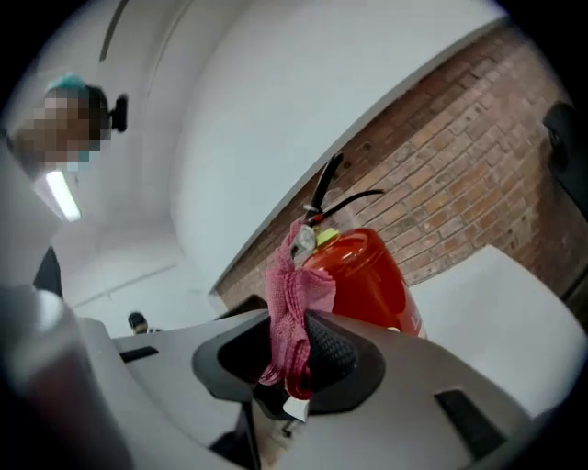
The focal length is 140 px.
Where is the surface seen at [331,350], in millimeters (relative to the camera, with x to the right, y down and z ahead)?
(25, 65, 70)

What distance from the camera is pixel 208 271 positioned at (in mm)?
1585

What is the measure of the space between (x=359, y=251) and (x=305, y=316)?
0.275 ft

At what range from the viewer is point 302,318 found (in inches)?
3.83

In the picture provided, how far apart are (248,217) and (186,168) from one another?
116.9 centimetres

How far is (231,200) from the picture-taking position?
33.95 inches

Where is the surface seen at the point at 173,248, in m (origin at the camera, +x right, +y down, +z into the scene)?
(-2.089, 0.082, 2.050)

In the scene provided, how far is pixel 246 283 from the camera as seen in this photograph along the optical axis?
4.485ft

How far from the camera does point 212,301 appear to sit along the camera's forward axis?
2.036 metres

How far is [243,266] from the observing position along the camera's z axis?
128.9 cm

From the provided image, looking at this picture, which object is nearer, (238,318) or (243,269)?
(238,318)

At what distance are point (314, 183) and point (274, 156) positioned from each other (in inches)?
9.25

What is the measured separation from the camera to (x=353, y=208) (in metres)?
0.595

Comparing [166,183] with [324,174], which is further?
[166,183]

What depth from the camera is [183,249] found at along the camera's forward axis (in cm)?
210.4

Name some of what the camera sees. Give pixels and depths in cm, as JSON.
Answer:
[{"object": "cloth", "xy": [292, 304], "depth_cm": 9.9}]

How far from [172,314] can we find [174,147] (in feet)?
8.025

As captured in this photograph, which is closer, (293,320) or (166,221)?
(293,320)
